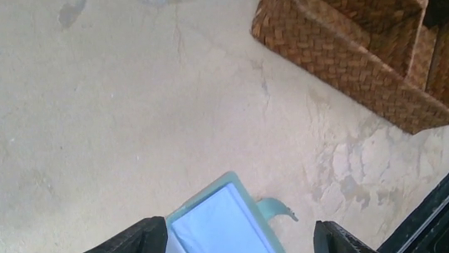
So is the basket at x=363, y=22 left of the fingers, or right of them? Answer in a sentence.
Measured against the claw, the basket lies right.
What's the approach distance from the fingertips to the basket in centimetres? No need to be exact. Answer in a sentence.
The forward offset of the basket from the gripper's fingertips along the gripper's axis is 34 cm.
